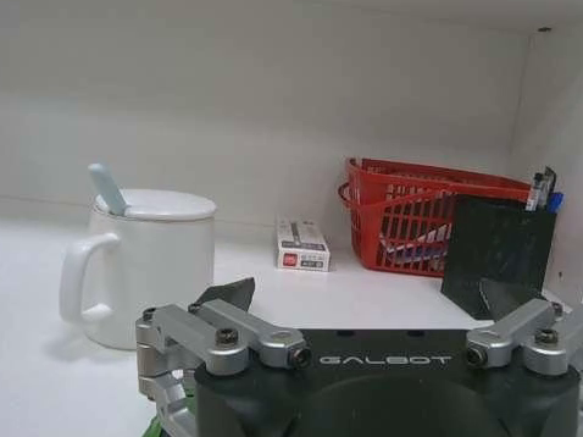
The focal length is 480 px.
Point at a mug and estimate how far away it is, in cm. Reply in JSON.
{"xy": [146, 256], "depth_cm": 31.2}
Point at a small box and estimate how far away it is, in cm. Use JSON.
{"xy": [300, 244], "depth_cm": 54.4}
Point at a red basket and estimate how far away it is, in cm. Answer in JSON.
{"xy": [398, 202], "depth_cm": 52.4}
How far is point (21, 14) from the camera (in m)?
0.63
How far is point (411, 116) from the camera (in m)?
0.70
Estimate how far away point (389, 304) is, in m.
0.46
